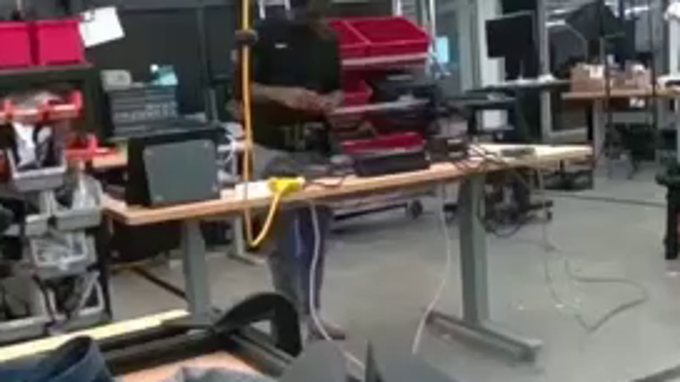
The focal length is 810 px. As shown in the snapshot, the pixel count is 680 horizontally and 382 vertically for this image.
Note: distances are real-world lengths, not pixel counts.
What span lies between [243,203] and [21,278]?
72.2 centimetres

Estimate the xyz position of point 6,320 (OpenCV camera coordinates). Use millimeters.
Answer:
(-997, 387, 2310)

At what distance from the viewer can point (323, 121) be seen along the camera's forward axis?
131.81 inches

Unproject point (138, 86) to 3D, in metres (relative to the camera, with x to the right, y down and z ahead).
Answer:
(-1.361, -0.701, 5.370)

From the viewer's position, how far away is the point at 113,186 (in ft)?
8.69

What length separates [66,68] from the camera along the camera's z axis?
236.0cm

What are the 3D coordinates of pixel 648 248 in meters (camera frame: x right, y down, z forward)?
(1.721, 0.331, 4.708)

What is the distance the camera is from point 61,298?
2371 mm

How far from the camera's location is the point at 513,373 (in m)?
3.07

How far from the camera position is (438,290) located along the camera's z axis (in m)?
4.15

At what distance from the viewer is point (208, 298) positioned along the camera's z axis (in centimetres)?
294.4

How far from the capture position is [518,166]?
3.03 m

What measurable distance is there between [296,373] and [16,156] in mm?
2362

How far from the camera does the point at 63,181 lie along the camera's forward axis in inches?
91.32
